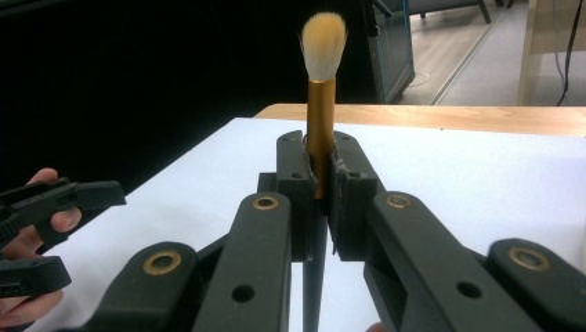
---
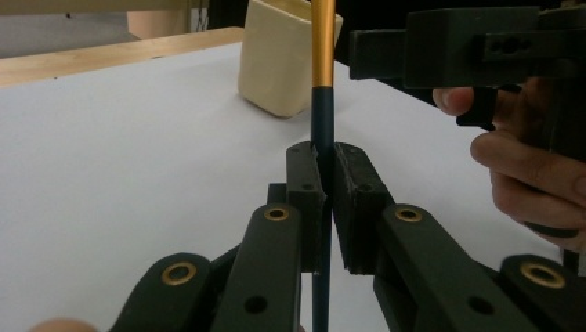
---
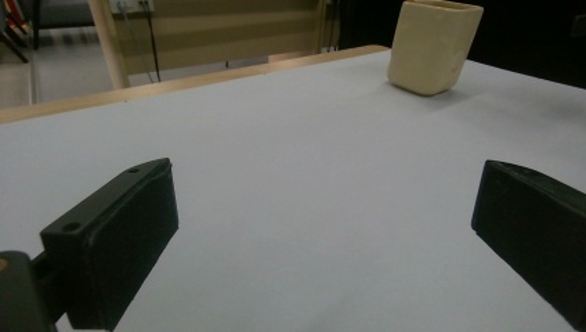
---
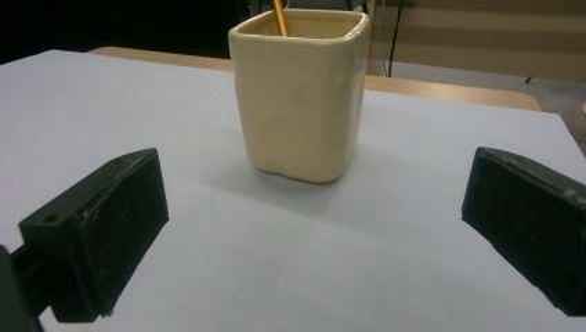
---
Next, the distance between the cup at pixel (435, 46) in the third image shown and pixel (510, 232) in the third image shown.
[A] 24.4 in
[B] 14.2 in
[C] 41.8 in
[B]

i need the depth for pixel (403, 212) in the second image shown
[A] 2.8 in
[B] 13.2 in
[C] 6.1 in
[A]

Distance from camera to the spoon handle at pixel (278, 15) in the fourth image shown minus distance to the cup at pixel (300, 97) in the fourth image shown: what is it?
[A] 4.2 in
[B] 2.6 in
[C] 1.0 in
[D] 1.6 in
[D]

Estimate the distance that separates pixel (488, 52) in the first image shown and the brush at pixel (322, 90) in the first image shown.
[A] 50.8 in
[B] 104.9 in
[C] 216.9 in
[B]

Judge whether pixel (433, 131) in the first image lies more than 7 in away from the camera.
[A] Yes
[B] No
[A]

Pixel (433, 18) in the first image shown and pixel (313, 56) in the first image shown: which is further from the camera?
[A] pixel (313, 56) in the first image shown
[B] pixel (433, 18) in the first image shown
[B]

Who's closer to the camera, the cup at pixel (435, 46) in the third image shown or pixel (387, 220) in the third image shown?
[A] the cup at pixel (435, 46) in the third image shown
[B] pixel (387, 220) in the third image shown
[B]

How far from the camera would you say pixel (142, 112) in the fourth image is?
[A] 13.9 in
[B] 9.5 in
[A]

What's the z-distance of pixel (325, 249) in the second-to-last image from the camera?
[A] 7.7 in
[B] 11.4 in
[A]

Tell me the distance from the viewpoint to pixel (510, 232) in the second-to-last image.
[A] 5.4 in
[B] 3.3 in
[B]

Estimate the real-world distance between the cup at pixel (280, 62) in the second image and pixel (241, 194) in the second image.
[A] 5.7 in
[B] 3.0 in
[A]

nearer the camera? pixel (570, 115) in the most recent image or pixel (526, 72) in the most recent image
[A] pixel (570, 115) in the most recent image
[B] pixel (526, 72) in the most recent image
[B]

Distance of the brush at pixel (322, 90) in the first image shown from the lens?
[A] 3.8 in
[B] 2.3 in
[A]

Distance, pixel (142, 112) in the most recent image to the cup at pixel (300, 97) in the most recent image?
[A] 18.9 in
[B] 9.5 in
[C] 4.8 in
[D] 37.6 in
[B]

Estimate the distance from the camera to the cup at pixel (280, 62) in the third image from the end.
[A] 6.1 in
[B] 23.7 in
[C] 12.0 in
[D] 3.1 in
[C]

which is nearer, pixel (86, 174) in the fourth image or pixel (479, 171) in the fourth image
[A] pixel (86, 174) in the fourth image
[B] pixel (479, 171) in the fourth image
[B]

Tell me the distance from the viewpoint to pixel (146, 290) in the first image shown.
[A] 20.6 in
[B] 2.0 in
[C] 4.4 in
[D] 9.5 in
[B]

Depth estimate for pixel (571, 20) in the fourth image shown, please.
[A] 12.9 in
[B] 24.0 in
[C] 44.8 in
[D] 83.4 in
[C]

